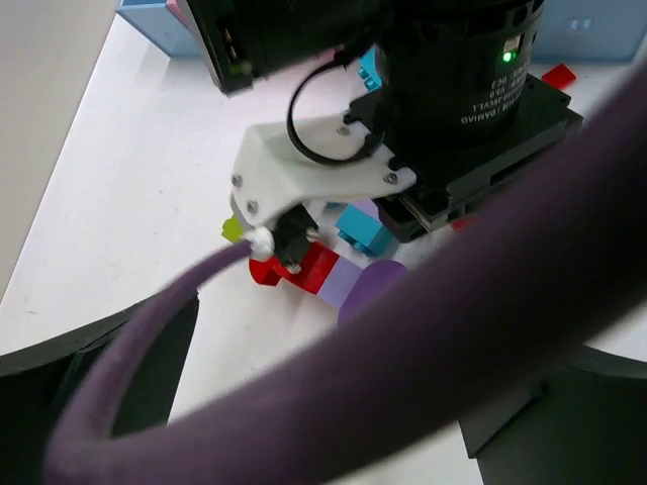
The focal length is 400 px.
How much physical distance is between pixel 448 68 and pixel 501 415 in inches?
4.35

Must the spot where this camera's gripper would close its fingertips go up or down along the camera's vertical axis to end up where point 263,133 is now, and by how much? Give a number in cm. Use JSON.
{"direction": "up", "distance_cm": 6.5}

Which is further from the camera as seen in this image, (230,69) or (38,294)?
(38,294)

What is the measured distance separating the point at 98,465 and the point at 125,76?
509 mm

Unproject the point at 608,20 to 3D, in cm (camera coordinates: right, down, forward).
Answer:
(17.3, -14.0, 24.1)

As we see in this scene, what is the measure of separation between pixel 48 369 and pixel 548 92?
0.670 ft

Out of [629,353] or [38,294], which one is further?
[38,294]

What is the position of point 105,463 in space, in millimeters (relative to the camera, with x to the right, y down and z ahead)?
(-51, 50, 91)

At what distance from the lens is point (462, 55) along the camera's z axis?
0.131 metres

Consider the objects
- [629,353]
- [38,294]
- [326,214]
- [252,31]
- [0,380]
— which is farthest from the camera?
[38,294]

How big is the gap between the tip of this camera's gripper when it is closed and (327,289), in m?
0.119

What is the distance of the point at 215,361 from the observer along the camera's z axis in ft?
1.110

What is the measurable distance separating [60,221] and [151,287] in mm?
180

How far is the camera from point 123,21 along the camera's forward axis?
1.672 feet

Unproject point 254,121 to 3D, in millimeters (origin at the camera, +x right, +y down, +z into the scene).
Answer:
(-70, -122, 381)

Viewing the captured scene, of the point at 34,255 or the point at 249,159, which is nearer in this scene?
the point at 249,159

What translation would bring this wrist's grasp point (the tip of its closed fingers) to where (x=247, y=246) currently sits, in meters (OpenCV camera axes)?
(-0.027, -0.017, 0.016)

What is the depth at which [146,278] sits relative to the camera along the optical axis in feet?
1.283

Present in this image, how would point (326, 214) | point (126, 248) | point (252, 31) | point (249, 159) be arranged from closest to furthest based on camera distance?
point (252, 31) < point (249, 159) < point (326, 214) < point (126, 248)

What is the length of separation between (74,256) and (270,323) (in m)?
0.271

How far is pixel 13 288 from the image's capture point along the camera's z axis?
474 mm

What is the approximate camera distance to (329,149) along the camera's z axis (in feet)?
0.567

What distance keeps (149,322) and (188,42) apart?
0.394 meters

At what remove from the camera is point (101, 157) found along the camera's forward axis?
18.23 inches

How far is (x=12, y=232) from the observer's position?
0.474 meters

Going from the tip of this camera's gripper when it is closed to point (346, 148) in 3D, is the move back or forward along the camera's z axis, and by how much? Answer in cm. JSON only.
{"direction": "forward", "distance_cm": 2.4}

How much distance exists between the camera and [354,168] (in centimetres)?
16.7
